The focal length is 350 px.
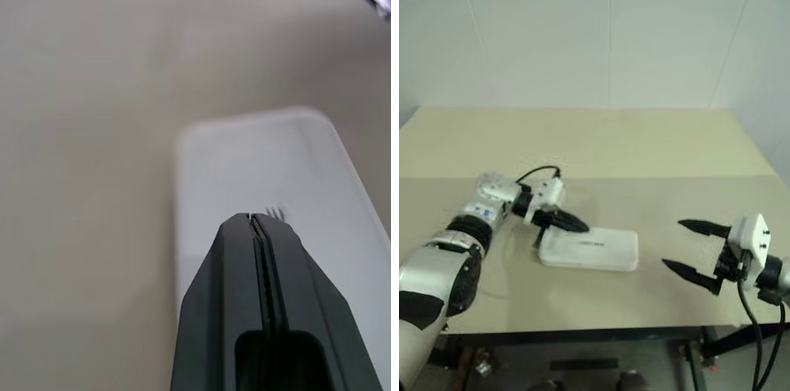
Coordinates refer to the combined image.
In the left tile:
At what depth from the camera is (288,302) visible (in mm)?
61

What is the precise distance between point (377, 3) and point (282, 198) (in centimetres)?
21.7

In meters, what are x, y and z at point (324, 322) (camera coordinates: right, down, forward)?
(0.022, 0.022, 0.059)

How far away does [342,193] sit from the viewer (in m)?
0.13

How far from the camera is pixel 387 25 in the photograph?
0.24 m

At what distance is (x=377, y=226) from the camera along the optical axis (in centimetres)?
12.2

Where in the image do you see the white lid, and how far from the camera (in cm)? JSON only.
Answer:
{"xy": [315, 193], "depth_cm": 13.0}

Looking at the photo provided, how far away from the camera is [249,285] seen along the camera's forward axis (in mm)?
63

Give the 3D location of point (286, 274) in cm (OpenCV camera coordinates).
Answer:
(1.7, 1.5, 6.5)

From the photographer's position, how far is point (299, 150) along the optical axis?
0.14m

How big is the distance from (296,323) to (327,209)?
7.7 centimetres

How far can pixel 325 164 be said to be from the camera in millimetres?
139

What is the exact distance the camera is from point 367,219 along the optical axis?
12.4 centimetres
